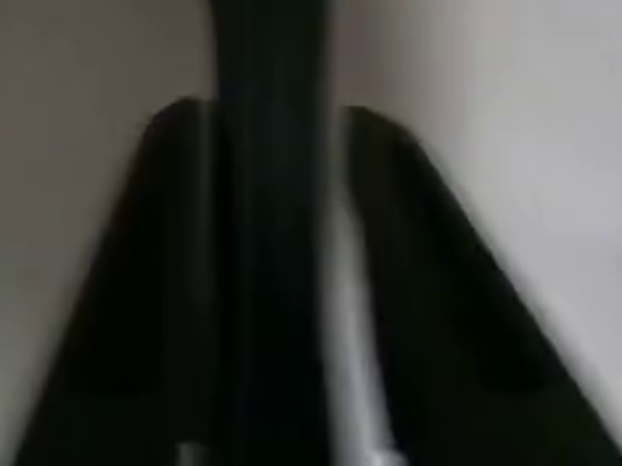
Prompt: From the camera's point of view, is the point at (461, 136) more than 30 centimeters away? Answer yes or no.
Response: no

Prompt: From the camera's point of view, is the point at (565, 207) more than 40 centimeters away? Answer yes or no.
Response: no

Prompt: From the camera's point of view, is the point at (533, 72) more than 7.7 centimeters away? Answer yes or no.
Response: yes

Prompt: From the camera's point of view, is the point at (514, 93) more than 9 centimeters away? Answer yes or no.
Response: yes

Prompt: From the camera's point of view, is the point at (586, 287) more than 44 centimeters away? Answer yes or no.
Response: no

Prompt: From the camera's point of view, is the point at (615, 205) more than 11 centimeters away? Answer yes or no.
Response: yes

